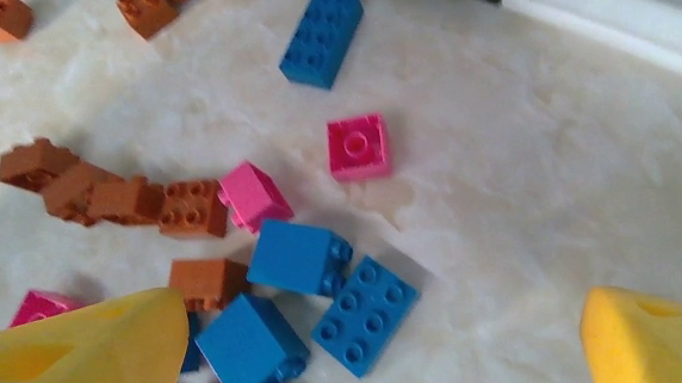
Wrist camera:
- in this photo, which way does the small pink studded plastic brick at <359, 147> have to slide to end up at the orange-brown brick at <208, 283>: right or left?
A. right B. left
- B. left
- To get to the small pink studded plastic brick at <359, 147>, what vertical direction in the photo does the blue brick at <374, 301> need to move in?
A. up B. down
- A. up
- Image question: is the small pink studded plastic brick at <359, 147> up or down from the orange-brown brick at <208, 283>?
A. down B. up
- B. up
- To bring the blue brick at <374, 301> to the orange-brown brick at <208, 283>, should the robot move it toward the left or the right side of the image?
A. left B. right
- A. left
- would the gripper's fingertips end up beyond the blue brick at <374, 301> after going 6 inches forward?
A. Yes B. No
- A. Yes
